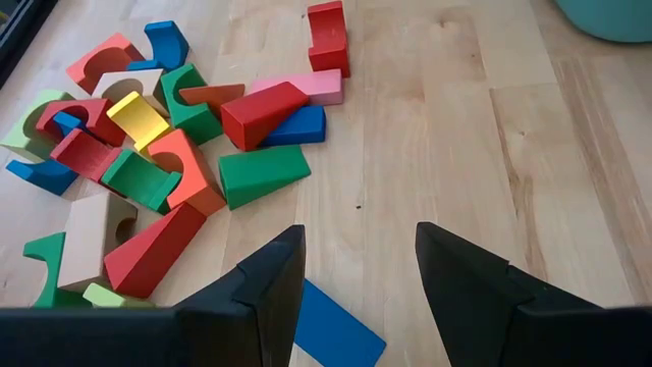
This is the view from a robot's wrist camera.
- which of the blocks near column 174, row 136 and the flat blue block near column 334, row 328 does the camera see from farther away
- The blocks is the farther one.
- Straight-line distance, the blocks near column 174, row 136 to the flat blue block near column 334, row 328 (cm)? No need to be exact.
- The distance is about 17 centimeters.
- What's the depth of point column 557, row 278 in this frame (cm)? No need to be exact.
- 18 centimeters from the camera.
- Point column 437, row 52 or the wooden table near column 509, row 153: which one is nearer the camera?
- The wooden table near column 509, row 153 is closer to the camera.
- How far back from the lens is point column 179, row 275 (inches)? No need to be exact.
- Depth: 9 inches.
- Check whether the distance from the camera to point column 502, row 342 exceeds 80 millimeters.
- No.
